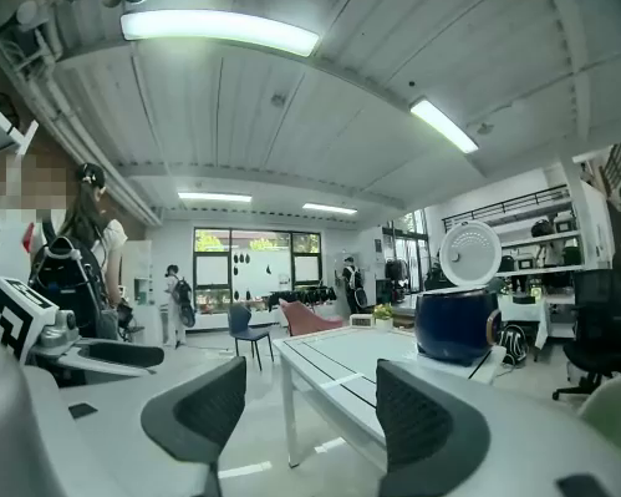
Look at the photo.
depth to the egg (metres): Not visible.
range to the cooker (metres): 0.4
